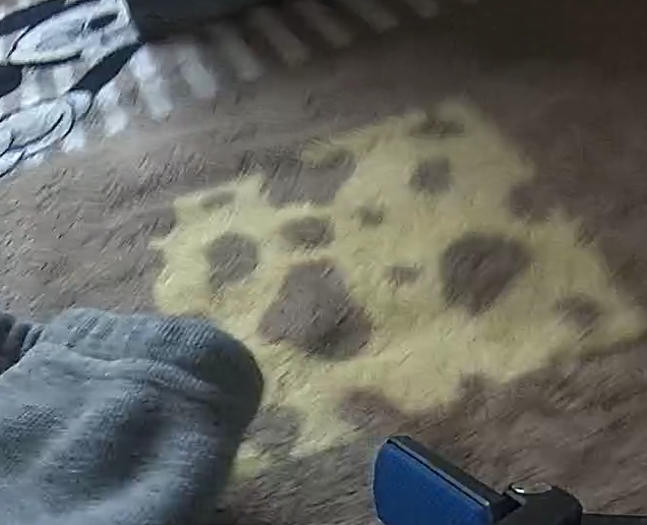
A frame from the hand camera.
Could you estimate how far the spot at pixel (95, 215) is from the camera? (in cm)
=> 29.9
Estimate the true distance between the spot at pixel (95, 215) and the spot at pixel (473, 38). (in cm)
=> 18.6
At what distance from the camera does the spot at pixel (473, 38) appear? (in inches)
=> 12.5
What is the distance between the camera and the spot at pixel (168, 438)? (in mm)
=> 138
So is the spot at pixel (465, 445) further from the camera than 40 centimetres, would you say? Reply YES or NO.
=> NO
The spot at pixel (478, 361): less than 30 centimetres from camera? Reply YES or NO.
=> YES
